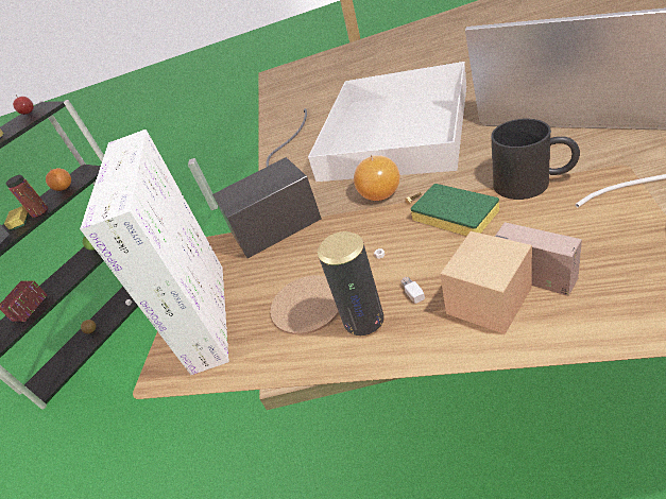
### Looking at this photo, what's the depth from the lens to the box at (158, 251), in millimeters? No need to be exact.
507 mm.

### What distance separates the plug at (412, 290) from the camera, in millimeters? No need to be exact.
625 mm.

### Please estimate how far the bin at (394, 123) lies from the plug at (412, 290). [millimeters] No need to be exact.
472 mm.

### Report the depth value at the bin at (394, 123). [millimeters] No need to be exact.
984 mm.

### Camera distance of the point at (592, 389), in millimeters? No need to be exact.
1281 mm.

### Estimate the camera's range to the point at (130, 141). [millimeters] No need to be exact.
599 mm.

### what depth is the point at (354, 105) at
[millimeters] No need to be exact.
1093 mm.

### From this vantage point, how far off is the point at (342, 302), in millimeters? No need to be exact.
566 mm.

